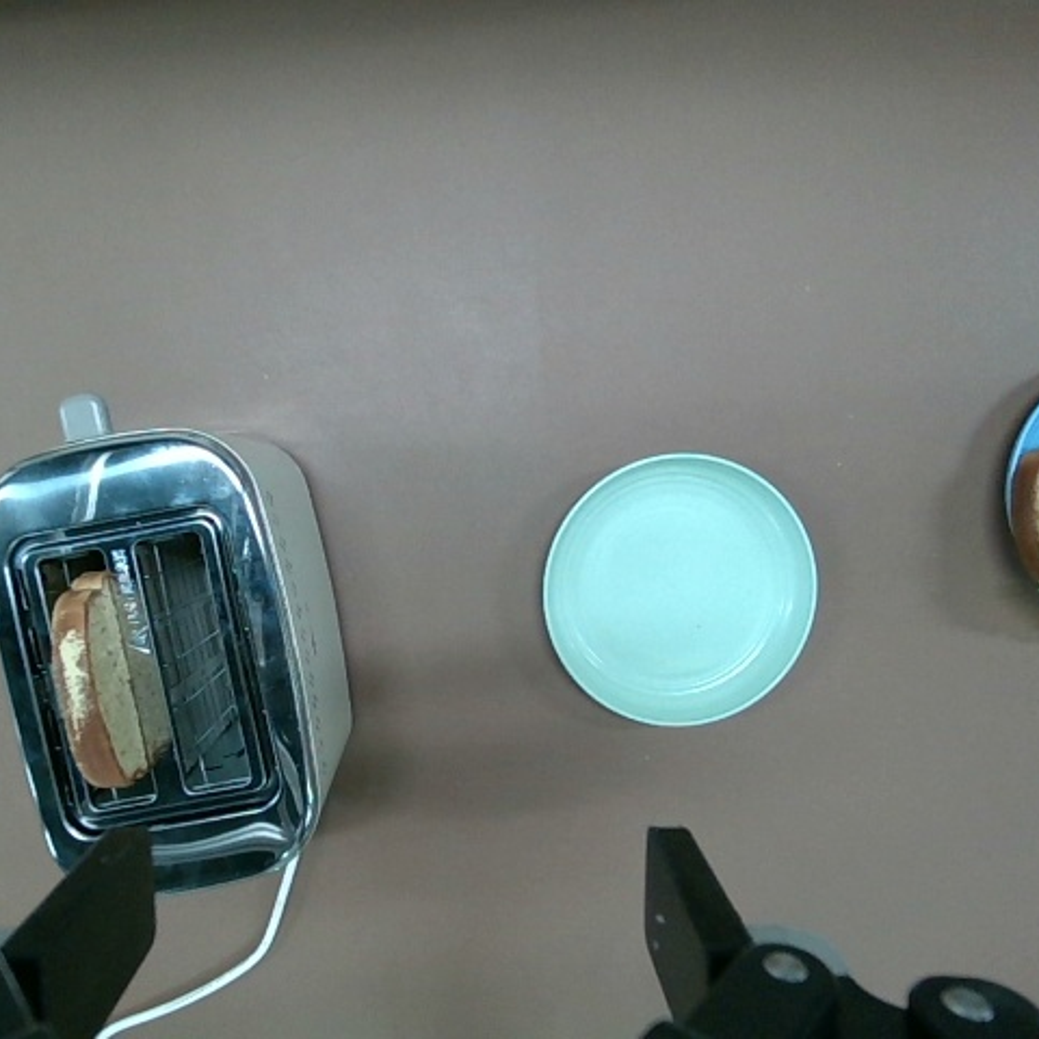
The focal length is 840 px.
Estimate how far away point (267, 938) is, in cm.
63.5
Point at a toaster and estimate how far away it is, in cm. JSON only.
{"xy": [200, 520], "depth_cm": 43.4}
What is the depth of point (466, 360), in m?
0.609
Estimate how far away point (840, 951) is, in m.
0.648
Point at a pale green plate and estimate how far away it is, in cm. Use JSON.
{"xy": [680, 574], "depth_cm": 61.7}
